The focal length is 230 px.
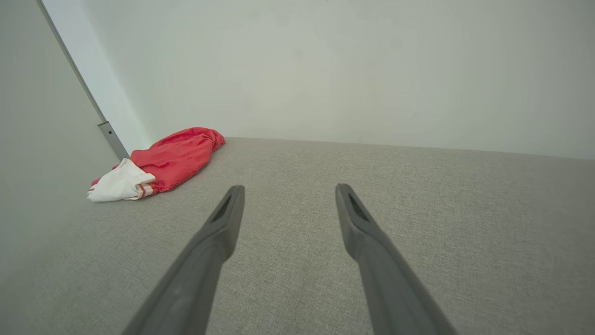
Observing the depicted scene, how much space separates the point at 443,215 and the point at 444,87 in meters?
0.361

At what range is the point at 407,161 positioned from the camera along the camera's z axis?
12.78 inches

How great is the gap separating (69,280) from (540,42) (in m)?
0.779

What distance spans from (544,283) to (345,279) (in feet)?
0.471

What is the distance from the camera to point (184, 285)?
6.2cm

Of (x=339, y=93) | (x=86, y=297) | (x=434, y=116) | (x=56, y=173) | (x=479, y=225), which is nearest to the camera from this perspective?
(x=479, y=225)

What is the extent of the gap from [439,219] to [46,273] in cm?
48.0

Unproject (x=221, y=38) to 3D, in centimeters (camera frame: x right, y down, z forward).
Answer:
(-21.3, -40.9, 63.2)

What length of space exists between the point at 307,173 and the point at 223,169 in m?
0.152

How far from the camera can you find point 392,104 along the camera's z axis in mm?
519

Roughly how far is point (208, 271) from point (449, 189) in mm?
272

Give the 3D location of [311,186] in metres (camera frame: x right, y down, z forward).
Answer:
(0.018, 0.004, 0.302)

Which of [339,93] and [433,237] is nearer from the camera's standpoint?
[433,237]

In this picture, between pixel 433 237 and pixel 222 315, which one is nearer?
pixel 222 315

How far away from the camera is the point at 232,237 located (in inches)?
3.46

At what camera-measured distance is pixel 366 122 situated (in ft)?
1.861

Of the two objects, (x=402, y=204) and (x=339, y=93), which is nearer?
(x=402, y=204)

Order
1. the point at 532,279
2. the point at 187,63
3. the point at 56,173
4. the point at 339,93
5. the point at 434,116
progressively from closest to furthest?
the point at 532,279, the point at 434,116, the point at 339,93, the point at 187,63, the point at 56,173

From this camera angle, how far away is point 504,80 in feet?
1.336

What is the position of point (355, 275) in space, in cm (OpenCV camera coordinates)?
(4.9, 7.7, 19.0)

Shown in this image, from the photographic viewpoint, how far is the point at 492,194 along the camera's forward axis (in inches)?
9.31

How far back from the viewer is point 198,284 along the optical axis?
0.214 feet

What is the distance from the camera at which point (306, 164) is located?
0.356m
